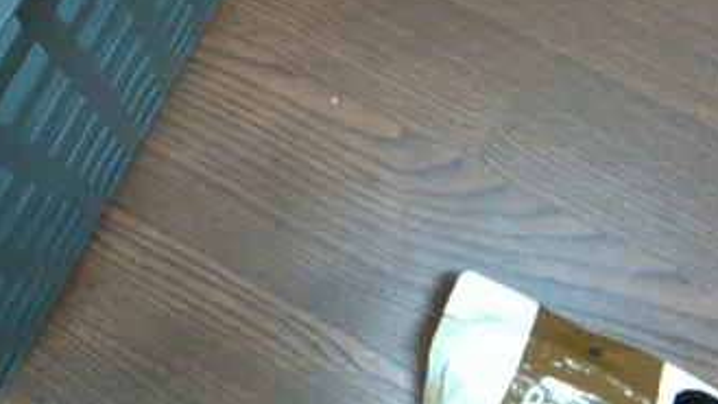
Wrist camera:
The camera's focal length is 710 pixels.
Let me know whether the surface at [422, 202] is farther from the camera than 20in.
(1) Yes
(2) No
(2)
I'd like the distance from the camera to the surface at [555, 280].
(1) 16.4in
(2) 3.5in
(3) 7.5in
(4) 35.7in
(1)
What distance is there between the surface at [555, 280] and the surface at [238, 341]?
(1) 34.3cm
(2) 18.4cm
(2)
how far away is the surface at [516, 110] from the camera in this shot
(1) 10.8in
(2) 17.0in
(2)
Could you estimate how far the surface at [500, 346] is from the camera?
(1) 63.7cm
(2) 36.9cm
(2)
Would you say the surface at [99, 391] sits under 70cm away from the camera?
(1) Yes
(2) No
(1)
